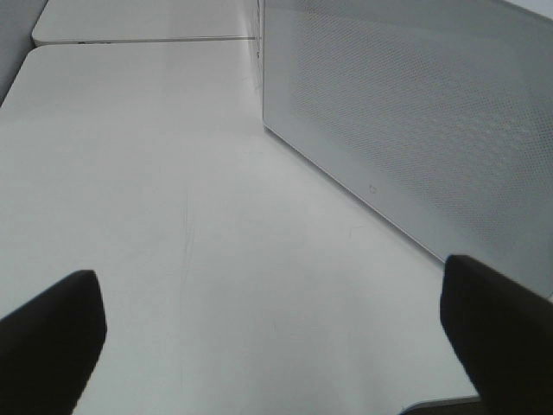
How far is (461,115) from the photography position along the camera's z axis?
1.039 ft

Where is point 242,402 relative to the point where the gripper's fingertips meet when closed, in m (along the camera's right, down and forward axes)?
(-0.025, 0.132, 0.208)

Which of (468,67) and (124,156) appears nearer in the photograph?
(468,67)

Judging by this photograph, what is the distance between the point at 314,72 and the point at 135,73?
322 millimetres

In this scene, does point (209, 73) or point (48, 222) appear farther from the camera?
point (209, 73)

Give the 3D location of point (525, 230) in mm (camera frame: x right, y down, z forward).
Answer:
(185, 31, 318)

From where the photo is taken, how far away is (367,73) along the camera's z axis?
37.0 cm

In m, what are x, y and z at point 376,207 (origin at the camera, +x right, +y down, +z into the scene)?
(0.107, 0.019, 0.451)

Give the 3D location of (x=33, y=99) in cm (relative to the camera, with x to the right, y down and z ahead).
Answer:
(-32.7, -12.0, 58.2)

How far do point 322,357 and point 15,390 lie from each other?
0.991ft

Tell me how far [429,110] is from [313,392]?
239mm

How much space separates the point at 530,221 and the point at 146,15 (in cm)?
67.6

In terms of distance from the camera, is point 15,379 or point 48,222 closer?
point 15,379

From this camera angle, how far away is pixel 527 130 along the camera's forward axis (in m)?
0.284

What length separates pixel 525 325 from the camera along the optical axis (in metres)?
0.086

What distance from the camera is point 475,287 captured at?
0.104 m

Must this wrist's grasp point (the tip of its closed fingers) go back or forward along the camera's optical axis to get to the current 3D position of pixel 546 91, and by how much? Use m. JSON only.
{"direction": "forward", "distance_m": 0.142}

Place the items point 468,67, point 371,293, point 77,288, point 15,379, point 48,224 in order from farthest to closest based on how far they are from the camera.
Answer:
1. point 48,224
2. point 371,293
3. point 468,67
4. point 77,288
5. point 15,379

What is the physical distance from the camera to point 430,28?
30.5cm

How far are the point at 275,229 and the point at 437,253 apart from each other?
0.525 ft

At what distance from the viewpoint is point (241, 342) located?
36.0 centimetres

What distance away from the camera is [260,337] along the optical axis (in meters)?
0.363

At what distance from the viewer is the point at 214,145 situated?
1.722 feet

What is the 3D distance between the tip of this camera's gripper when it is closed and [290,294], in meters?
0.278

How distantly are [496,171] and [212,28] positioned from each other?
0.545 metres

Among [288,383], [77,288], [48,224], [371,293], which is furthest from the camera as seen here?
[48,224]

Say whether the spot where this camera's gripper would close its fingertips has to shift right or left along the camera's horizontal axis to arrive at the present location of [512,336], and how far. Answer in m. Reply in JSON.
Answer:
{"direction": "right", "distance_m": 0.050}
